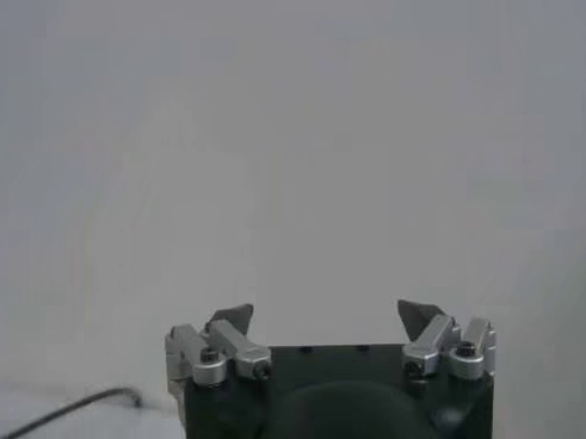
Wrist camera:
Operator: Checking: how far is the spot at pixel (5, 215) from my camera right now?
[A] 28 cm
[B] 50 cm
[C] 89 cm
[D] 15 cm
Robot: [B] 50 cm
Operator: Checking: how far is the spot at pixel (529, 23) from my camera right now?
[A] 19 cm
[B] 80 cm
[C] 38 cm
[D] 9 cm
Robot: [C] 38 cm
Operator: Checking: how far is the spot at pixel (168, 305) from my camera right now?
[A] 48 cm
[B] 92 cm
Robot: [A] 48 cm
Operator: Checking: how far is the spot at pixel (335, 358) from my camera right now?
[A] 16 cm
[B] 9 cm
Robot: [A] 16 cm
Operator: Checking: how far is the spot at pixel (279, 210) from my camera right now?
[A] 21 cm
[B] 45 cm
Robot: [B] 45 cm
